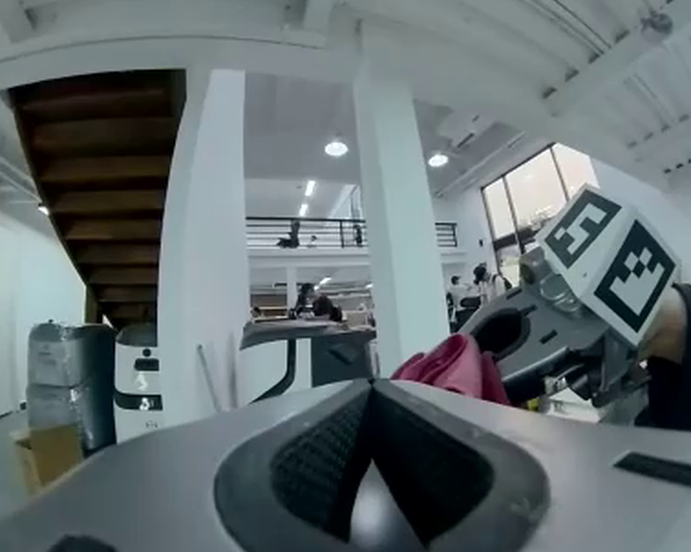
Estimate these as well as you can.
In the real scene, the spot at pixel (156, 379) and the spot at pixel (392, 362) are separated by 1.45 m, point to point.
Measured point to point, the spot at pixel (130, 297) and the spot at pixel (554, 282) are 3.27 m apart.
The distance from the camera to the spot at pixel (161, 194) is 1.86 m.
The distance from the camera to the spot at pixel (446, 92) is 1.44 m.
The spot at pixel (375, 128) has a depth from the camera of 1.10 m.
